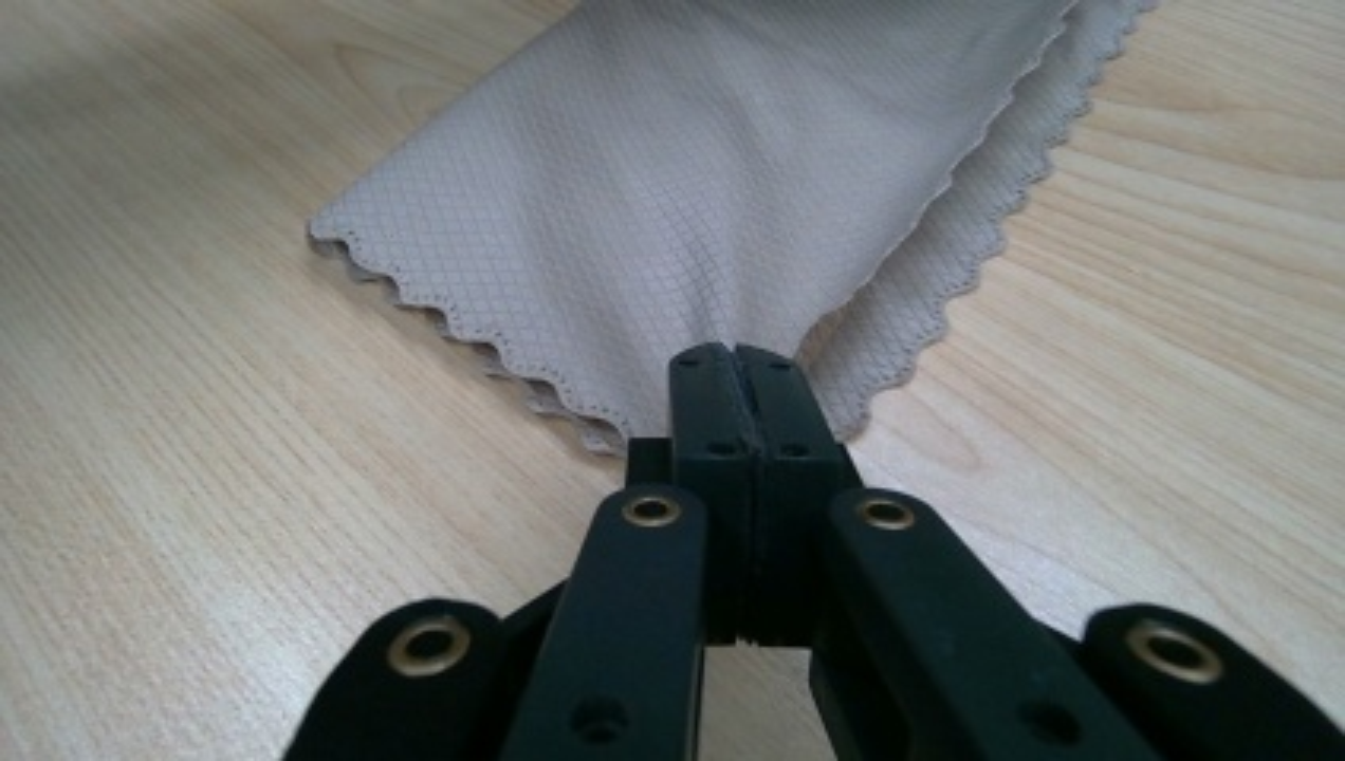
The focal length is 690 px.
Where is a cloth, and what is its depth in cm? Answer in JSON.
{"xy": [734, 169], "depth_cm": 15.5}
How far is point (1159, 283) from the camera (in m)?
0.142
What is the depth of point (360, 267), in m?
0.149
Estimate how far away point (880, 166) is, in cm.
16.1
